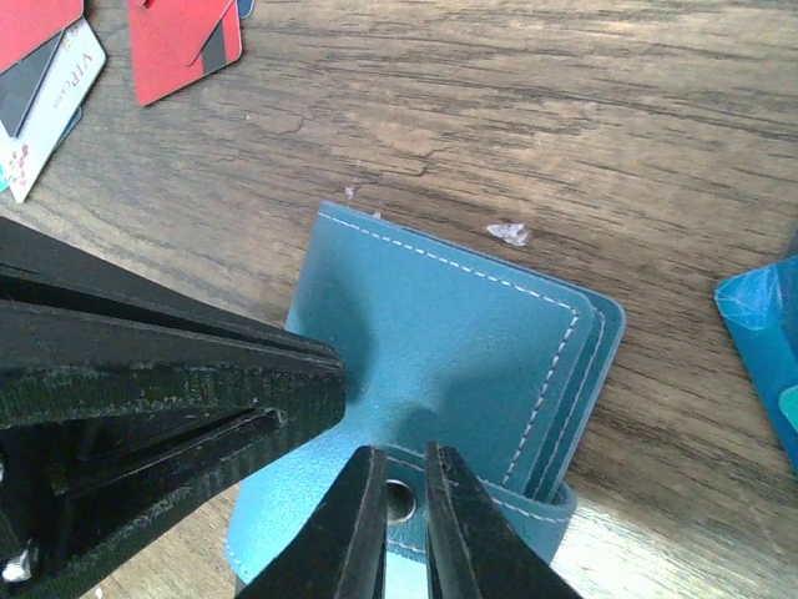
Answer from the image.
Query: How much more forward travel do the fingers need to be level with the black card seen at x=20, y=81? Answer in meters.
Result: 0.165 m
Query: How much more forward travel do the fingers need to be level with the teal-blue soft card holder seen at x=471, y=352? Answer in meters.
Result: 0.014 m
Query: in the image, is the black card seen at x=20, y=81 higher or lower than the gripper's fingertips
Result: higher
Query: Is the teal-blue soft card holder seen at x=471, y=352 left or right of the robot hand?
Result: right
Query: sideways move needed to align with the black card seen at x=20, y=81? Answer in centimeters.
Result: left by 17.4 cm
